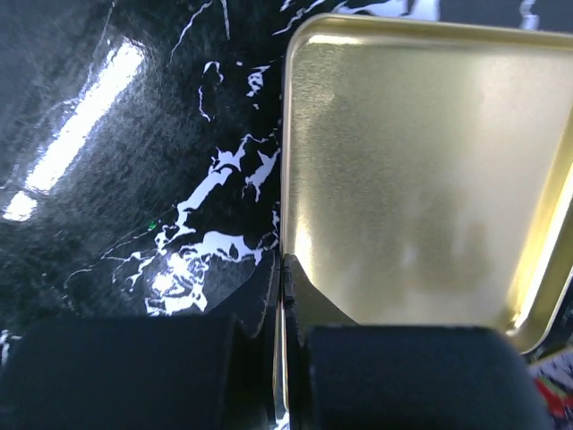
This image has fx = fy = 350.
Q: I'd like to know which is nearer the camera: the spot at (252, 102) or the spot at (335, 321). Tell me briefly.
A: The spot at (335, 321), by the look of it.
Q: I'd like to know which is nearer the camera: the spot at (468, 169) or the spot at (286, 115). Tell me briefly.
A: The spot at (286, 115), by the look of it.
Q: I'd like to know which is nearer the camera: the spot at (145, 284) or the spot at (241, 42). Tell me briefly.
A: The spot at (241, 42), by the look of it.
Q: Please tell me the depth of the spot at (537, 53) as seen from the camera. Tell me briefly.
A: Estimated at 15.4 cm.
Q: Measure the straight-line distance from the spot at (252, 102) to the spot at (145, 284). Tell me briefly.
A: Just about 9.5 cm.
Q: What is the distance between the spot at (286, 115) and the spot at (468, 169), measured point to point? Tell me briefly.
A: About 9.3 cm apart.
